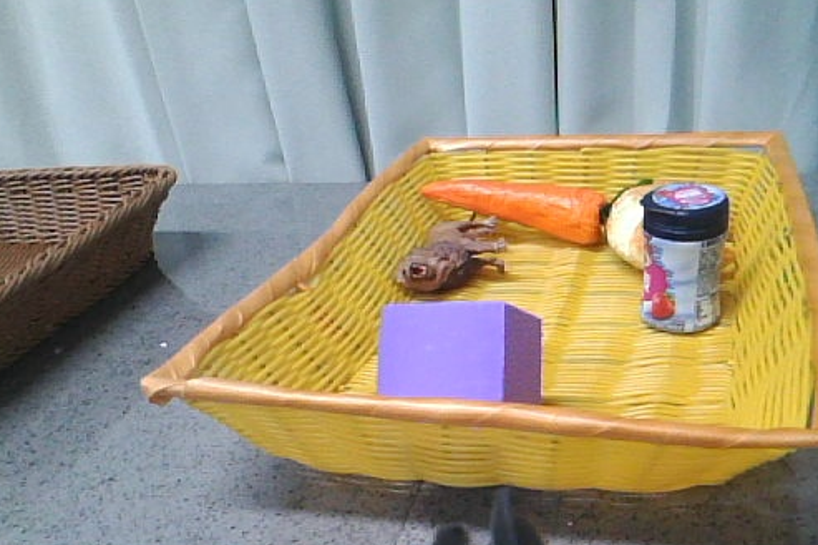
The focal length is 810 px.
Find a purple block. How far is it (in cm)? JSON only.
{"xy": [460, 353], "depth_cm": 34.7}
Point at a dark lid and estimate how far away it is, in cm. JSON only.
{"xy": [686, 220], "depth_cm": 45.1}
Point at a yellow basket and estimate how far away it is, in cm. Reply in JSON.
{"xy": [447, 432], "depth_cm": 33.3}
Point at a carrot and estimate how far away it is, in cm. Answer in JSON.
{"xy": [511, 210], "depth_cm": 60.6}
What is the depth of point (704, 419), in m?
0.416
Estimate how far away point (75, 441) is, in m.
0.462
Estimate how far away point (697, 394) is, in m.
0.436
